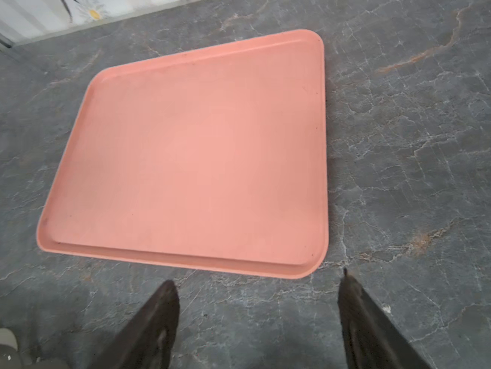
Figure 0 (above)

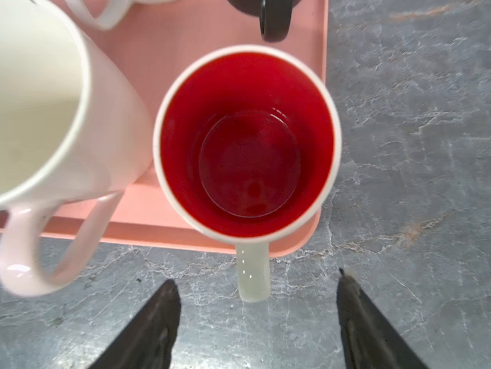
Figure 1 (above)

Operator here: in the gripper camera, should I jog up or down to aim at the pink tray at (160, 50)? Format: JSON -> {"estimate": "up"}
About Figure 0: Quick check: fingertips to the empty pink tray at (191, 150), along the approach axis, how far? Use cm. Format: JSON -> {"estimate_cm": 22.3}
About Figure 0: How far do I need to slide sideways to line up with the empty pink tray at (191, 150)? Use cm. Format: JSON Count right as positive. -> {"right_cm": -7.8}
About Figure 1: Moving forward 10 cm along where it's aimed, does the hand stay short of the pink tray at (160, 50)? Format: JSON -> {"estimate": true}
